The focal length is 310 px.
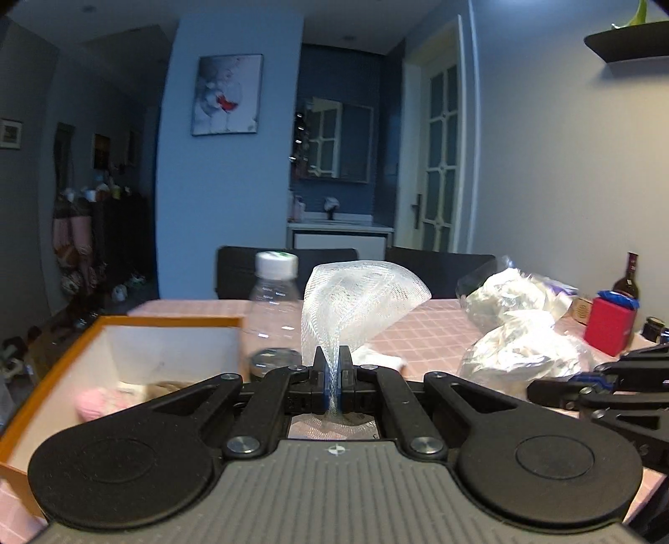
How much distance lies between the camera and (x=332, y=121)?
2.38 m

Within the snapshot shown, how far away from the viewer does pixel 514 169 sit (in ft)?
3.47

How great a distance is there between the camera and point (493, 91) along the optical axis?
3.605ft

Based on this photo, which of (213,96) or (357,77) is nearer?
(213,96)

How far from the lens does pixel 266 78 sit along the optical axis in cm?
168.8

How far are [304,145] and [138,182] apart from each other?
255.1 centimetres

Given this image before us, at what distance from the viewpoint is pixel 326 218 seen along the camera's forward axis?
258.9cm

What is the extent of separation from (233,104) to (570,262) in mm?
1979

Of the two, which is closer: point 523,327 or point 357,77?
point 523,327

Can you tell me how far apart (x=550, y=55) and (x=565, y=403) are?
49.20 inches

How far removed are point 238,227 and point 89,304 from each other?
1.59 meters

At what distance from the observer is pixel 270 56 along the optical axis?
5.398ft

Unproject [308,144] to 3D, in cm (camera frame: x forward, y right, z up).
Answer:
(240.2, -24.3, 111.2)

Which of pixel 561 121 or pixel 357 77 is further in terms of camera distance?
pixel 357 77

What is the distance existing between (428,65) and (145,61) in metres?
2.59

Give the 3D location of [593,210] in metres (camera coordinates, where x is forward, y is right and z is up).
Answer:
(0.709, 0.792, 0.213)

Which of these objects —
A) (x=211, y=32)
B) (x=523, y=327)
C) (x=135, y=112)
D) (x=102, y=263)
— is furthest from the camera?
(x=135, y=112)

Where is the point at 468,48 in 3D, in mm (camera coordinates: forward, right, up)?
(1173, 669, 1185)

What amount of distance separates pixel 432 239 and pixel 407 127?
83.1cm

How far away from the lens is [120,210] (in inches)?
99.64

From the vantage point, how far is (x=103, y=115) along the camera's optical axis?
7.302 feet

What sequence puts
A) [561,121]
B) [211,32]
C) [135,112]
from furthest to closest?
[135,112] > [211,32] > [561,121]

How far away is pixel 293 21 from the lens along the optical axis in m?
1.59
